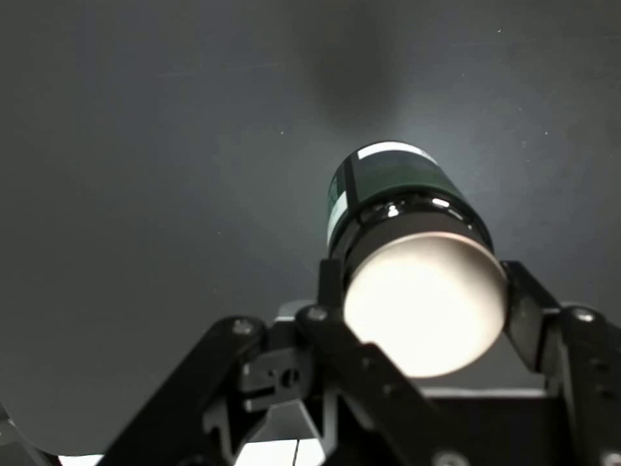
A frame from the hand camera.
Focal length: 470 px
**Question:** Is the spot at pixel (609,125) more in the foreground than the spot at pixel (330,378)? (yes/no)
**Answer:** no

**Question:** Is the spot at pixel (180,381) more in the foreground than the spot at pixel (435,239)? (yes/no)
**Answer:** yes

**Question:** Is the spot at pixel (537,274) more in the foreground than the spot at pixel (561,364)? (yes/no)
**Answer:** no

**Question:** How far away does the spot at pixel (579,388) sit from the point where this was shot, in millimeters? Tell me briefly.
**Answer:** Its depth is about 86 millimeters.

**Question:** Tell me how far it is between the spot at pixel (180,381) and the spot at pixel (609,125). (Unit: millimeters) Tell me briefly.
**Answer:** Just about 389 millimeters.

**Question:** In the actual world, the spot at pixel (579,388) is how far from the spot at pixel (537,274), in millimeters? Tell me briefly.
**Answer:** Straight line: 369 millimeters.

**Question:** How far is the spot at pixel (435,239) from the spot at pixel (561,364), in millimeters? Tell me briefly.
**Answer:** They're about 54 millimeters apart.

